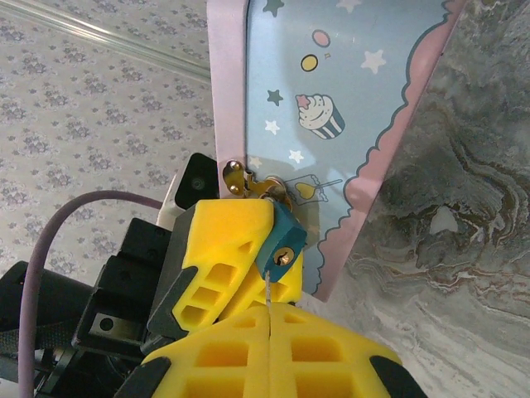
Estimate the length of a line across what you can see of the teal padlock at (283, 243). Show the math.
Physical size ≈ 1.6 cm
Edge pixels: (265, 238), (301, 249)
Size in the image = √((301 − 265)² + (249 − 238)²) = 38 px
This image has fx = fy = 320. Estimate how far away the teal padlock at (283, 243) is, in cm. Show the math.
Distance from the camera = focal length × physical size / size in the image = 320 × 1.6 / 38 = 13.5 cm
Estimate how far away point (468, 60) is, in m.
0.21
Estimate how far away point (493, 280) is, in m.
0.16
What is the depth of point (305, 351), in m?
0.07
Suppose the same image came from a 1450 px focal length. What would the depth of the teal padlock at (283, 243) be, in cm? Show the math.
Distance from the camera = focal length × physical size / size in the image = 1450 × 1.6 / 38 = 61.1 cm
